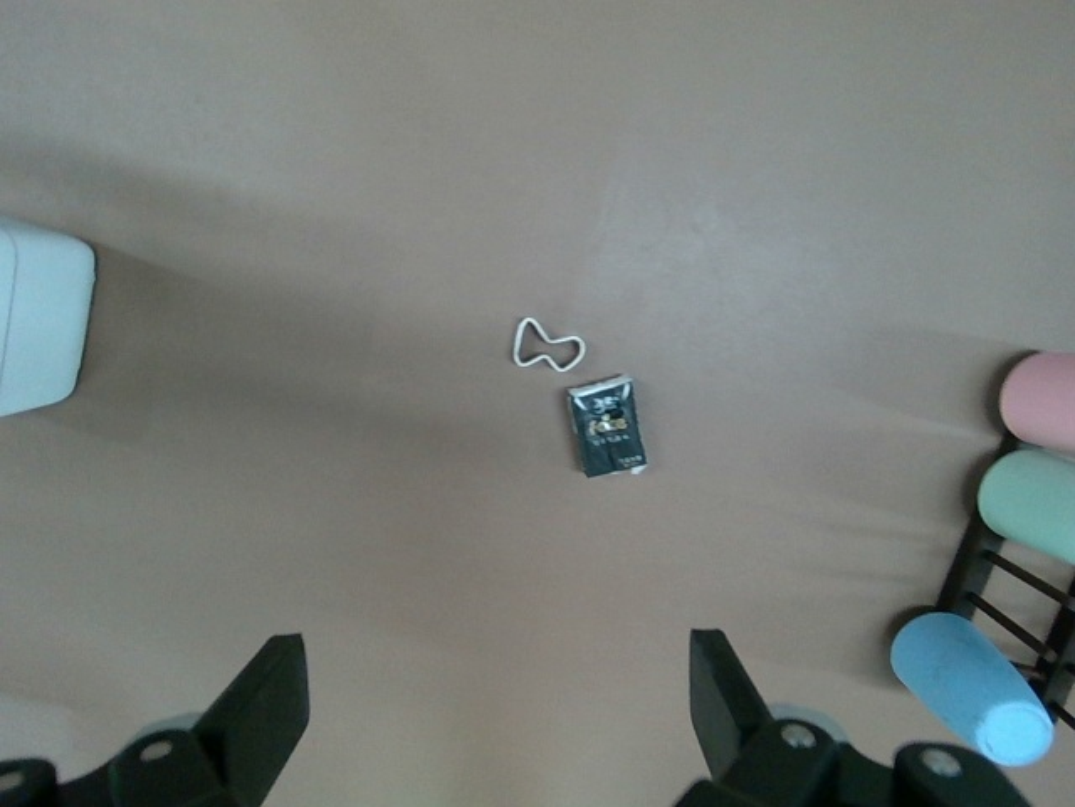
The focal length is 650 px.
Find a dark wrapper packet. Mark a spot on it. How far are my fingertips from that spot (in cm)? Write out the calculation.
Where the fingertips would meet: at (498, 643), depth: about 16.4 cm
Dark wrapper packet: at (608, 431), depth: about 52.4 cm
Ahead = object depth - fingertip depth = 52.4 - 16.4 = 36.0 cm
Right of the fingertips: about 6.5 cm
Down from the fingertips: about -4.0 cm
Straight-line distance = sqrt(ahead^2 + right^2 + down^2) = sqrt(36.0^2 + 6.5^2 + (-4.0)^2) = 36.8 cm
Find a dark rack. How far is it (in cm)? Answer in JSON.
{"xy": [971, 562], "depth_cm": 55.1}
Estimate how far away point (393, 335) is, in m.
0.541
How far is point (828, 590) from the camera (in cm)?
57.0
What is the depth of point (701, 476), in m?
0.555
